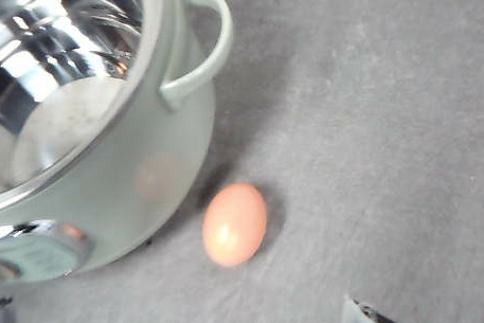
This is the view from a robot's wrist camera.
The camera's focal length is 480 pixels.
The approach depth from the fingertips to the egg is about eighteen centimetres.
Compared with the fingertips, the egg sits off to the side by three centimetres right.
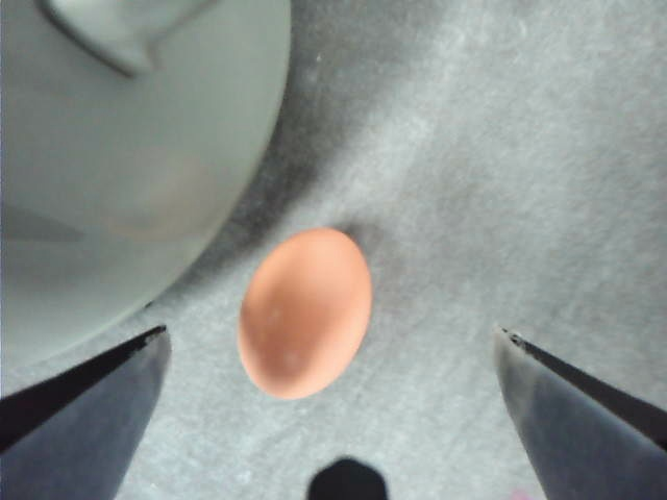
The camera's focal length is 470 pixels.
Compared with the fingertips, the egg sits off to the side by one centimetre left.
